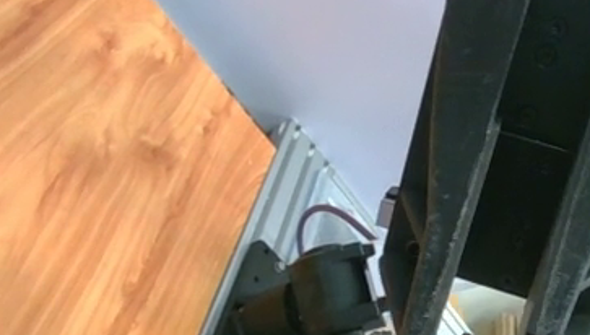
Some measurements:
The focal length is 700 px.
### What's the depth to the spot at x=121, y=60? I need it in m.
0.686 metres

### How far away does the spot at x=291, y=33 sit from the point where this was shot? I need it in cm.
82.7 centimetres

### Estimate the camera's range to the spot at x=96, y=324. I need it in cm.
53.8 centimetres

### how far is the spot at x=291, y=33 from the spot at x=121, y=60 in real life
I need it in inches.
8.4 inches

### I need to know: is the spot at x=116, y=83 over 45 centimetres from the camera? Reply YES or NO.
YES

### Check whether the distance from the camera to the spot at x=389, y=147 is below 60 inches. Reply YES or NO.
YES

